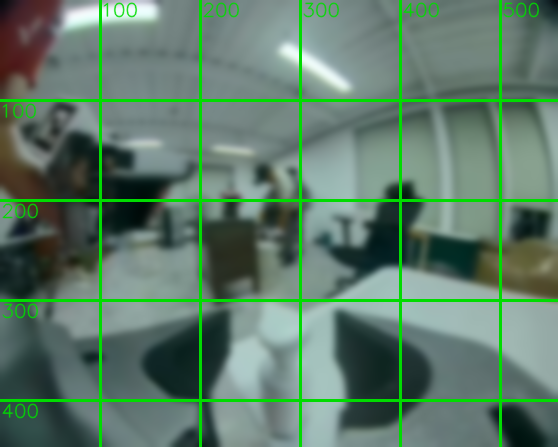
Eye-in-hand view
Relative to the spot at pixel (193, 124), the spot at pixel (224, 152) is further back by 1.93 meters.
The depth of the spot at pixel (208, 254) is 1.19 meters.
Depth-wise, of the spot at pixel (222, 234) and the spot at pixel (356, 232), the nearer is the spot at pixel (222, 234).
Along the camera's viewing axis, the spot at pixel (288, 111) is 2.96 meters out.
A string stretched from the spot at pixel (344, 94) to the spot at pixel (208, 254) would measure 3.25 meters.
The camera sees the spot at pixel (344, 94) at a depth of 2.29 meters.
